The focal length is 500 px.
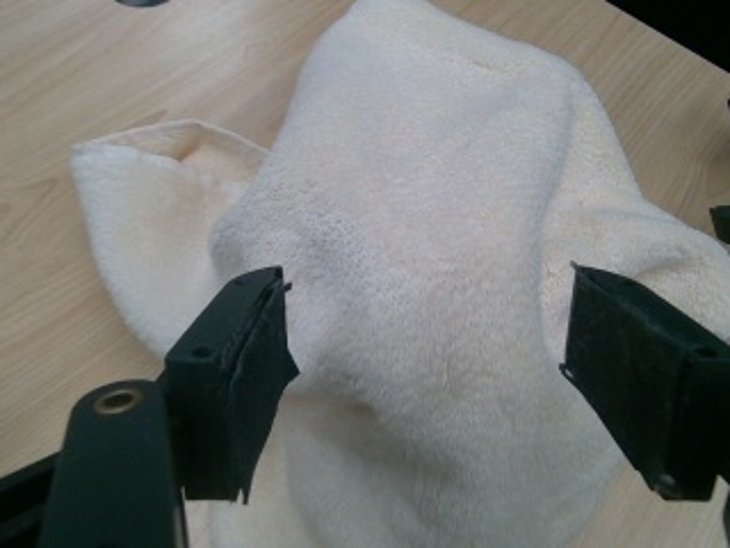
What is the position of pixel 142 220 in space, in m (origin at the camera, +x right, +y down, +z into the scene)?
(-0.098, -0.024, 0.220)

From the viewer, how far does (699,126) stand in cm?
32.5

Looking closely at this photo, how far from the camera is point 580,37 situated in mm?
357

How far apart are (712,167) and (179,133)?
0.321 m

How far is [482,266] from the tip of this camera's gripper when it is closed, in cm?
4.8

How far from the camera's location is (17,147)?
0.273 meters

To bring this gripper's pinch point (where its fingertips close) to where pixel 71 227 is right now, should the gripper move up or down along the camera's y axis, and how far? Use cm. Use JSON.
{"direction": "up", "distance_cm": 3.1}

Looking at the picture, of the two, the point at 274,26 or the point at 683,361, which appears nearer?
the point at 683,361

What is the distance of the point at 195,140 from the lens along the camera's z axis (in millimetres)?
249

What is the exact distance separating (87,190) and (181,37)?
155 millimetres

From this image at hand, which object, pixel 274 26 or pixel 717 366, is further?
pixel 274 26

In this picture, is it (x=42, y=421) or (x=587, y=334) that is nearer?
(x=587, y=334)

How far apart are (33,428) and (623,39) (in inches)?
17.12

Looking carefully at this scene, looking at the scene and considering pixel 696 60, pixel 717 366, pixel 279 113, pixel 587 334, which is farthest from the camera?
pixel 696 60

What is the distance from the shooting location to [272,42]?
12.84 inches

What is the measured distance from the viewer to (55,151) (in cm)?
27.4

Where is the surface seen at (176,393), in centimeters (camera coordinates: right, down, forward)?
(-2.6, 1.7, 6.9)

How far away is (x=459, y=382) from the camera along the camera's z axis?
5.74 inches

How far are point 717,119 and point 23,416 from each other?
0.436 m

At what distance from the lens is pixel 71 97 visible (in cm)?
29.2

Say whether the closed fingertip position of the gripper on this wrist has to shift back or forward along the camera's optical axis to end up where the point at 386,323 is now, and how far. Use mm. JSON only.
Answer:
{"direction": "forward", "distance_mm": 36}

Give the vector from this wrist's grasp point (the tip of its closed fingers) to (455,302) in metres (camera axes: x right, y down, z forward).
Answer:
(0.015, 0.001, 0.036)

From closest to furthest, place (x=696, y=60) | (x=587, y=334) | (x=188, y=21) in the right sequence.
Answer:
(x=587, y=334), (x=188, y=21), (x=696, y=60)

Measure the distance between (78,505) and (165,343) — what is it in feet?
0.552

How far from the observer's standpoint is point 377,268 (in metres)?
0.156

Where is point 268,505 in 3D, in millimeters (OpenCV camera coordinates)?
(-40, 95, 204)

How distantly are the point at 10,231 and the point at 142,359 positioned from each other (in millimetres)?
100
